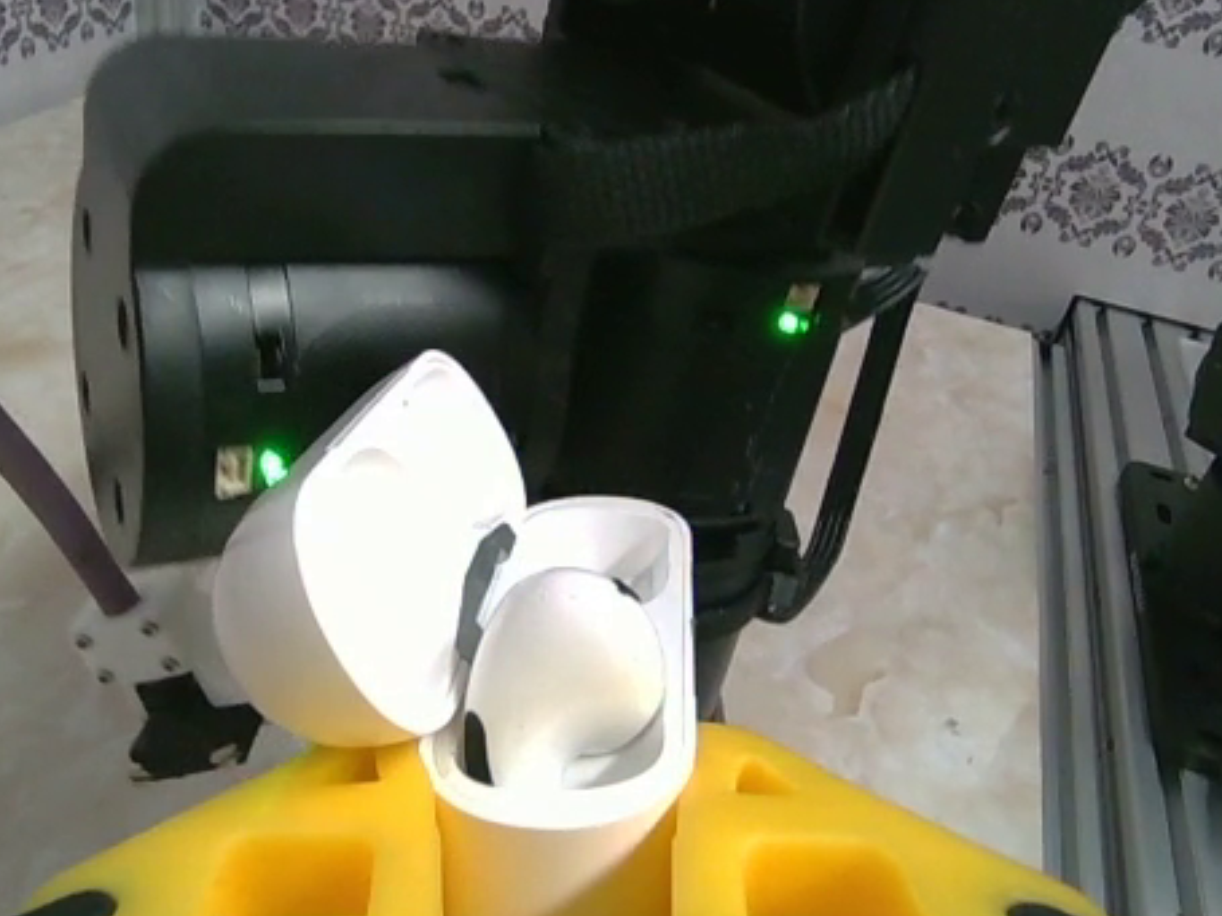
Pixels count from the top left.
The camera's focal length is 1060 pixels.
Q1. Along the camera's left-right direction, which way would the white earbud at (565, 675) have to move to get farther from the lid: left or right?
A1. right

Q2. Once the image is turned upside down by a half-turn rotation, is the white earbud at (565, 675) on the left or right of the lid?
A2. left

